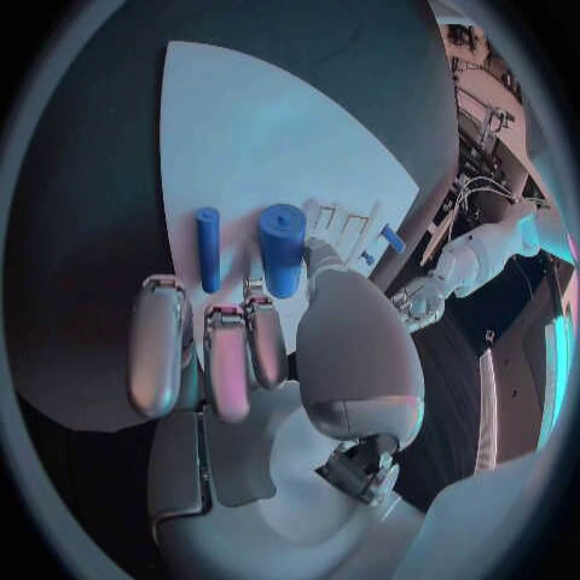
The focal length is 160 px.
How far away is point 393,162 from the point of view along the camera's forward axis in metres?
0.156

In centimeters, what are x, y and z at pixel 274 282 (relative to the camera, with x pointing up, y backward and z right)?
(0.5, -13.5, -0.9)

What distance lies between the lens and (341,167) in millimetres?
126

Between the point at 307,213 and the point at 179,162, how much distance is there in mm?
106

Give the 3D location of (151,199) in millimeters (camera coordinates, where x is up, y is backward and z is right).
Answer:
(40, -67, -75)

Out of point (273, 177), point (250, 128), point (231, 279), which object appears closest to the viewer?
point (250, 128)

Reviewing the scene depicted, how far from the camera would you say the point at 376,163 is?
14.4cm

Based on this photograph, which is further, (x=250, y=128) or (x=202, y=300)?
(x=202, y=300)

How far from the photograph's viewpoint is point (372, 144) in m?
0.125

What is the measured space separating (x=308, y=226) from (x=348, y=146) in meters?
0.069

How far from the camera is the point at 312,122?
0.291 ft

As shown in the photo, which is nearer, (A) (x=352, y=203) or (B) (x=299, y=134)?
(B) (x=299, y=134)

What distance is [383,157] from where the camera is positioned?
0.469 feet

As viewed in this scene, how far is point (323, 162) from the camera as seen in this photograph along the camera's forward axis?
0.114m

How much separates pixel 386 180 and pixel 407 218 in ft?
0.653

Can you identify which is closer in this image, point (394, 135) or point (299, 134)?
point (299, 134)

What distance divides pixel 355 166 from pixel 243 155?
110mm

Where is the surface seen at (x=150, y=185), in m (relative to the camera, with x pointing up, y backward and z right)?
(0.045, -0.062, -0.073)

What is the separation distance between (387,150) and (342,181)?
0.249 ft

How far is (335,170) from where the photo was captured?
4.92 inches

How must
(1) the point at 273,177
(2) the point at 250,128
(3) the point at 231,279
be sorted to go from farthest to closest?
(3) the point at 231,279 → (1) the point at 273,177 → (2) the point at 250,128

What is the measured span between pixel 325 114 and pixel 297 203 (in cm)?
6.1

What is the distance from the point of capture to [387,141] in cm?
13.1
